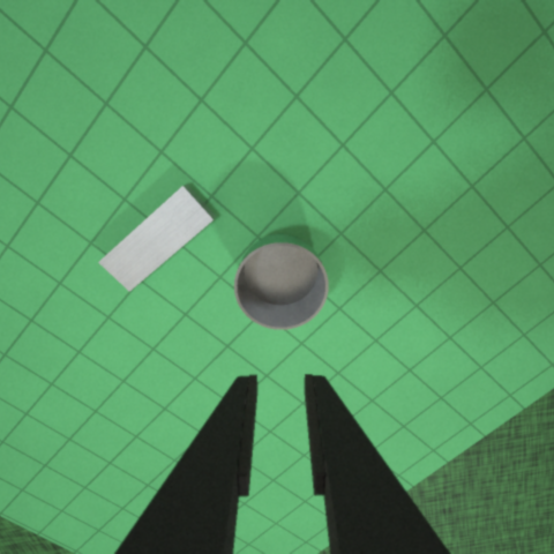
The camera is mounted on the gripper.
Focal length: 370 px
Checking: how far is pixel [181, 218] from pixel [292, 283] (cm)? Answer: 7.2 cm
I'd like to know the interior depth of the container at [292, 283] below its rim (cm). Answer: 2.4 cm
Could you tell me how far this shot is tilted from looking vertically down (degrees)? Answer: 21 deg
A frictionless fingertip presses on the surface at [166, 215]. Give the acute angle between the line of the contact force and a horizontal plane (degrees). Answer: 90 deg
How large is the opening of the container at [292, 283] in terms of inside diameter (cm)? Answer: 4.6 cm
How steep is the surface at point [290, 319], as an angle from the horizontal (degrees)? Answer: 88 deg
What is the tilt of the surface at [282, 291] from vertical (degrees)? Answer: 90 deg
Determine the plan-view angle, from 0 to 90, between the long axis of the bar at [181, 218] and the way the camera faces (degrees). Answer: 50 deg
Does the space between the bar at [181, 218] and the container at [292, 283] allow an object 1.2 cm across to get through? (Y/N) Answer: Y
